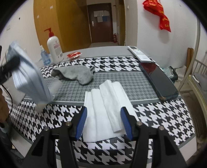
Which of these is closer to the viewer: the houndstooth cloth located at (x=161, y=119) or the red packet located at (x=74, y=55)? the houndstooth cloth
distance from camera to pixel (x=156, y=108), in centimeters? 14.3 centimeters
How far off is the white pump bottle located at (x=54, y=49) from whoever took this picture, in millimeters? 293 millimeters
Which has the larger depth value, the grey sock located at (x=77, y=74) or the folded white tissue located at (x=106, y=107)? the grey sock
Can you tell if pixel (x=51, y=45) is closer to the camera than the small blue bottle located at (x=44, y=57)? yep
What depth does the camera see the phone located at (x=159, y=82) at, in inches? 7.0 inches
